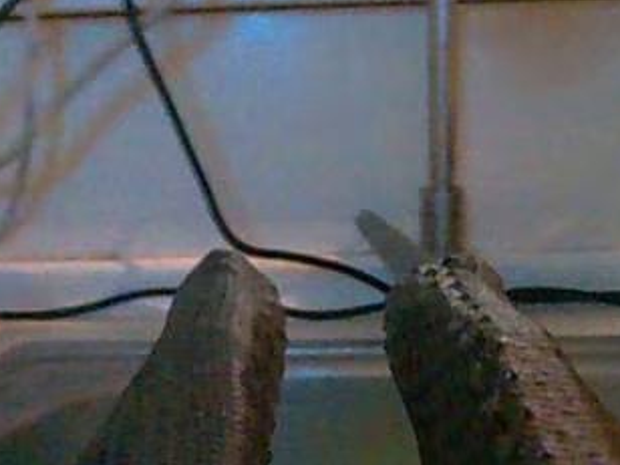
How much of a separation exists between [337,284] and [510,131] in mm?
140

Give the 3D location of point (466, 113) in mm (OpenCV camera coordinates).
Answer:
(94, -72, 486)

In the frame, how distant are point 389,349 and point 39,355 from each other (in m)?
0.38

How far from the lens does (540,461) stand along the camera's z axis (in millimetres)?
64

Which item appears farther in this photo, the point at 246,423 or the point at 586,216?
the point at 586,216

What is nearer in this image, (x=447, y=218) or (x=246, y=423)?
(x=246, y=423)

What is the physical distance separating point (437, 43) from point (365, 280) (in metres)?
0.15

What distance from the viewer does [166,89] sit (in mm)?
463

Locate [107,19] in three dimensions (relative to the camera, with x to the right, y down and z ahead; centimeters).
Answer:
(-11.9, -12.5, 46.6)

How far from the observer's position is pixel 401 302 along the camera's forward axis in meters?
0.10

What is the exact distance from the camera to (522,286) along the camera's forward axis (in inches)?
19.84

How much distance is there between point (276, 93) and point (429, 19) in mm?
98

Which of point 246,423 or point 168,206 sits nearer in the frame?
point 246,423

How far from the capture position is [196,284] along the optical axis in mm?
96

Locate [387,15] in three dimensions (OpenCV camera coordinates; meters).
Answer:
(0.044, -0.125, 0.462)

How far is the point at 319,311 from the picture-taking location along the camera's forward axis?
0.49 meters

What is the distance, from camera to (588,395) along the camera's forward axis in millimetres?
72

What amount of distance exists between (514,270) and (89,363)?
262 mm

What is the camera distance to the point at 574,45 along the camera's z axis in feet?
1.55

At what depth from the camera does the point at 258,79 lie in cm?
47.5
